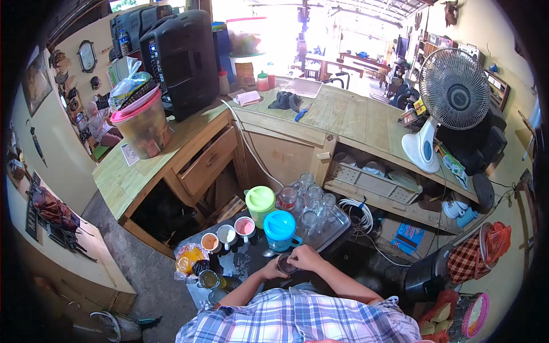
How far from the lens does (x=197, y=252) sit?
64.0cm

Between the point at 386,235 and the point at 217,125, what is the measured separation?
58.76 inches

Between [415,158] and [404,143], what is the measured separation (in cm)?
10.5

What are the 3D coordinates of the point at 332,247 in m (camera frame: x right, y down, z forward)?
(0.235, 0.349, 0.682)

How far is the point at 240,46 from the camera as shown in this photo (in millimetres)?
865

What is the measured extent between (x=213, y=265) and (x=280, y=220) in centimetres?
38.8

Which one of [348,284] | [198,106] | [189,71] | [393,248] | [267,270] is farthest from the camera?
[393,248]

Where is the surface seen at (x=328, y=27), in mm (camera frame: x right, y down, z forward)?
(2744, -7630, 7065)

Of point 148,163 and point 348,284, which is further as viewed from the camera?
point 148,163

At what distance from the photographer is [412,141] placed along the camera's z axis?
0.70 metres

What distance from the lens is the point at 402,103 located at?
2.80 m

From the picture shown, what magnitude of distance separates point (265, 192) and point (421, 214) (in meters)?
0.99

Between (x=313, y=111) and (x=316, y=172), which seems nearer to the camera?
(x=313, y=111)

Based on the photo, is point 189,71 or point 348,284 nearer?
point 348,284

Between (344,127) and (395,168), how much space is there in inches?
18.79

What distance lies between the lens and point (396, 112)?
37.47 inches

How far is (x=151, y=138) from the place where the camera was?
609mm

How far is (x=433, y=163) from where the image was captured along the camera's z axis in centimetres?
60.1

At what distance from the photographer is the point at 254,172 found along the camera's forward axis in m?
1.23

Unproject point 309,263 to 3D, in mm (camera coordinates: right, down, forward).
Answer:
(93, 289, 469)

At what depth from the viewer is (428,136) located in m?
0.62

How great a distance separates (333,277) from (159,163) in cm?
76.5

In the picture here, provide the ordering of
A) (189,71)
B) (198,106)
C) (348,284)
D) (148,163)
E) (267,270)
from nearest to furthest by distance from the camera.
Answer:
(348,284) → (267,270) → (148,163) → (189,71) → (198,106)
